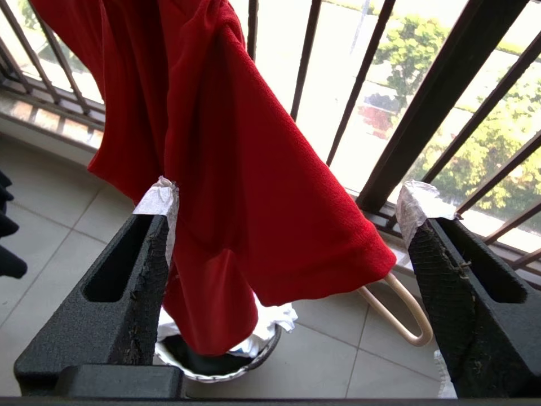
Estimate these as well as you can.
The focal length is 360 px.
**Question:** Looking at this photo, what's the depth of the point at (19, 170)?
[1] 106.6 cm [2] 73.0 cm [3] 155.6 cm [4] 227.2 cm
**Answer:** 3

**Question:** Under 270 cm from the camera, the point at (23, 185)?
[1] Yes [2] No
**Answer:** 1

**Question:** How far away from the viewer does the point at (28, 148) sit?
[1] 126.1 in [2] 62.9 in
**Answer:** 2

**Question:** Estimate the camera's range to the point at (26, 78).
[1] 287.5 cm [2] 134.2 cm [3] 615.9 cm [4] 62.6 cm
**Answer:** 2

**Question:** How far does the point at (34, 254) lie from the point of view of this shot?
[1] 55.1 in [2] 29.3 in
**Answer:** 1

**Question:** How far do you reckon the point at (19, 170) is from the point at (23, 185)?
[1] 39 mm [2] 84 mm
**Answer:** 2

